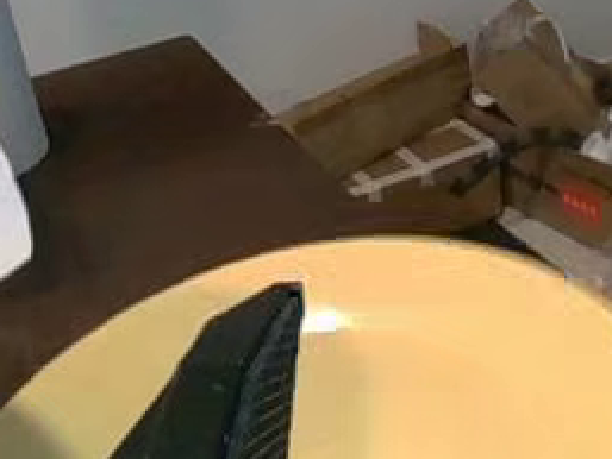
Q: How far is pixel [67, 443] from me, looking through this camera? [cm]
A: Around 29.1 cm
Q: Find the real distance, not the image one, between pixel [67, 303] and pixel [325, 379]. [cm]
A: Around 12.7 cm
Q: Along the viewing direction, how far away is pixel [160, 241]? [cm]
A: Around 41.0 cm
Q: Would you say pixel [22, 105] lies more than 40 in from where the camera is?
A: No
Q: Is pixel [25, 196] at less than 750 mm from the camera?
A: Yes
